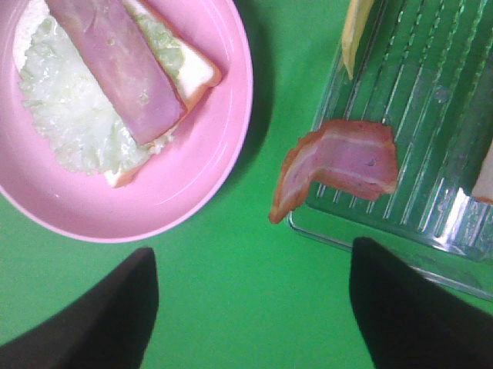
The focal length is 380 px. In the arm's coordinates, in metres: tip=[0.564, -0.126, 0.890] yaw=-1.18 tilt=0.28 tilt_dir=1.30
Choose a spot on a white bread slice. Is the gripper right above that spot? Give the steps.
White bread slice: at (199, 74)
Going straight down, the gripper lands at: (273, 211)
Offset right in the picture ≈ -0.060 m
Offset up in the picture ≈ 0.066 m
Picture right, in the arm's axes = (cos(yaw), sin(yaw)) = (cos(-1.18), sin(-1.18)) = (0.381, -0.925)
Picture up, in the arm's axes = (-sin(yaw), cos(yaw)) = (0.925, 0.381)
Move = offset right · picture right + offset up · picture up = -0.060 · (0.381, -0.925) + 0.066 · (0.925, 0.381) = (0.038, 0.081) m
Target = tip + move = (0.564, -0.126) + (0.038, 0.081) = (0.602, -0.045) m
Distance to move = √(0.038² + 0.081²) = 0.089 m
Lined up (within 0.02 m)? 0.089 ≥ 0.02, so no
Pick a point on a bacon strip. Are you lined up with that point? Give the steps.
Bacon strip: at (108, 40)
Going straight down, the gripper lands at: (273, 211)
Offset right in the picture ≈ -0.119 m
Offset up in the picture ≈ 0.087 m
Picture right, in the arm's axes = (cos(yaw), sin(yaw)) = (cos(-1.18), sin(-1.18)) = (0.381, -0.925)
Picture up, in the arm's axes = (-sin(yaw), cos(yaw)) = (0.925, 0.381)
Move = offset right · picture right + offset up · picture up = -0.119 · (0.381, -0.925) + 0.087 · (0.925, 0.381) = (0.035, 0.143) m
Target = tip + move = (0.564, -0.126) + (0.035, 0.143) = (0.599, 0.017) m
Distance to move = √(0.035² + 0.143²) = 0.147 m
Lined up (within 0.02 m)? 0.147 ≥ 0.02, so no
